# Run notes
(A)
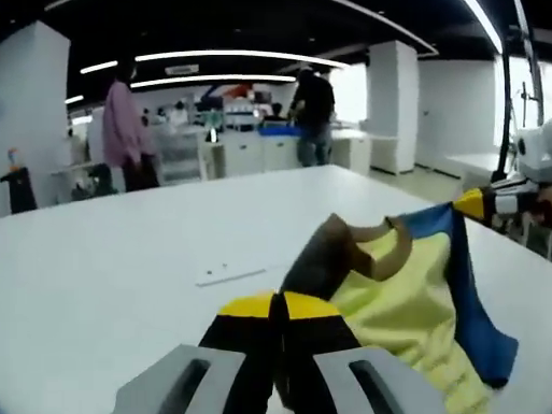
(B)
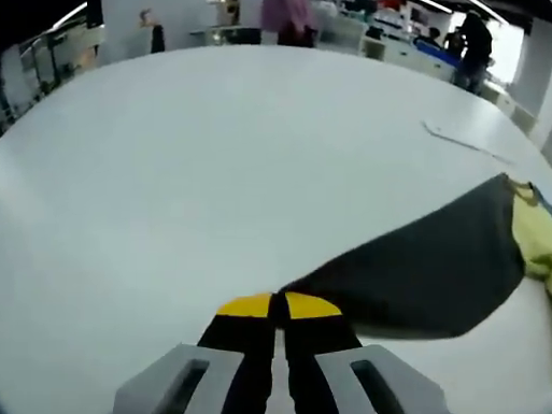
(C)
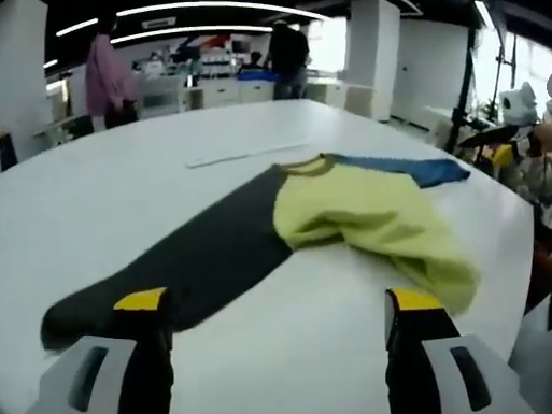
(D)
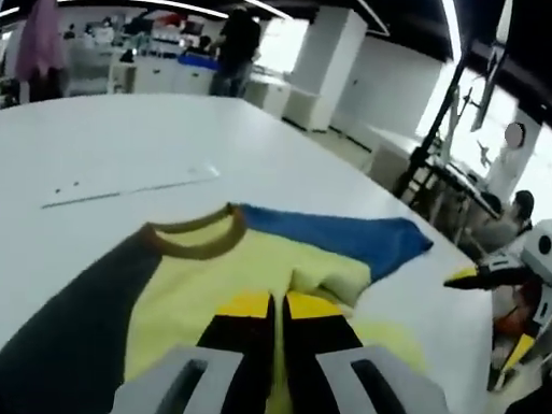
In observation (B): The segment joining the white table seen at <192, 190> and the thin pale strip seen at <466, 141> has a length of 49 cm.
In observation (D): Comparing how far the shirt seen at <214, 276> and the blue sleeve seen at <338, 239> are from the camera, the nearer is the shirt.
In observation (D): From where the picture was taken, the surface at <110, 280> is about 16 cm away.
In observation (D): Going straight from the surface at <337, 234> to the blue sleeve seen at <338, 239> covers 1 cm.
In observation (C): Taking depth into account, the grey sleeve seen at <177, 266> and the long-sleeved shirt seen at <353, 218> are 20 cm apart.
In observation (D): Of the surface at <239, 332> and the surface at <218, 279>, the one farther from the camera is the surface at <218, 279>.
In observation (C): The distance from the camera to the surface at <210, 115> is 81 cm.
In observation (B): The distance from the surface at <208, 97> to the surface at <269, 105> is 12 cm.
